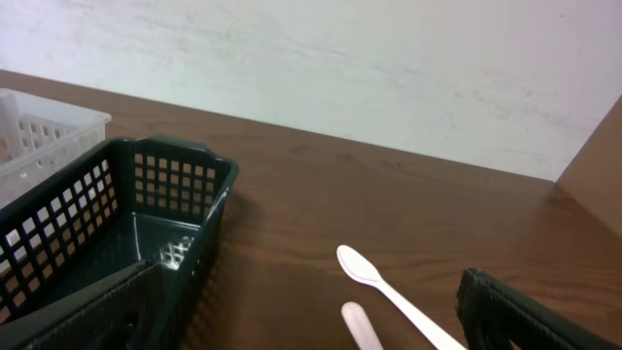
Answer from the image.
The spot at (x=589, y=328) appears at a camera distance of 334 mm.
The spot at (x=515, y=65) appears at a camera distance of 546 mm.
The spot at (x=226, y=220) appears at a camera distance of 362 mm.
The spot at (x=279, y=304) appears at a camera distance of 283 mm.
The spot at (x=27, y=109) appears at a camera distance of 318 mm.
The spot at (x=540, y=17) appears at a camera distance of 508 mm.
